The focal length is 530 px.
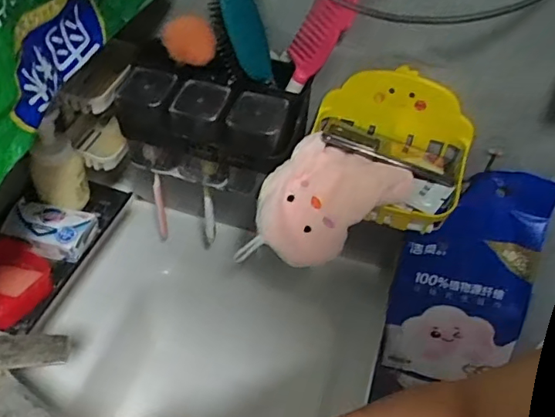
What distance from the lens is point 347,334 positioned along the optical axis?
2.667 ft

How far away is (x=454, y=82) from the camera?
2.166 ft

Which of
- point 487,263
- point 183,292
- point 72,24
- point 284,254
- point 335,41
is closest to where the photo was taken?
point 72,24

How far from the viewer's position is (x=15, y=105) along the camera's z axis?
410 millimetres

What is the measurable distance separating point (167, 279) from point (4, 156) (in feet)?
1.641

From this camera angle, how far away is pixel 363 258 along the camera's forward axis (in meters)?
0.883

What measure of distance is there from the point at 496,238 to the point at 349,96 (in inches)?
10.97

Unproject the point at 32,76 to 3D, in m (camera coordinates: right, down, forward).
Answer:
(-0.195, -0.105, 0.424)

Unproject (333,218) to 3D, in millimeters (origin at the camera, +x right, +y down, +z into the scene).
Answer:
(63, 12, 600)

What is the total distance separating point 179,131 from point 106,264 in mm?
308

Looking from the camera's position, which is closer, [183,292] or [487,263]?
[487,263]

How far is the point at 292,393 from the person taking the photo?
80.6 centimetres

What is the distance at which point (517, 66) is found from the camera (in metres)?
0.643

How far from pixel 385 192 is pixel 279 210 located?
0.130 metres

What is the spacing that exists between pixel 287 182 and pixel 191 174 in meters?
0.151

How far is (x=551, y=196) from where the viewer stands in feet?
2.282

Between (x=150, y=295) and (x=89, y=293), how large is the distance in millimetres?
100

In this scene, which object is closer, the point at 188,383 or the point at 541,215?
the point at 541,215

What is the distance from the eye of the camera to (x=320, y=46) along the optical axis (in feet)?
2.163

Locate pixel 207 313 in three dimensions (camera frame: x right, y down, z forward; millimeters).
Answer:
(-117, 175, 880)

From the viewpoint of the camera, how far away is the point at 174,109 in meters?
0.611

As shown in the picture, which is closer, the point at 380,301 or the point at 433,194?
the point at 433,194

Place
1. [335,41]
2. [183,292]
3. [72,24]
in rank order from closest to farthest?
[72,24] → [335,41] → [183,292]
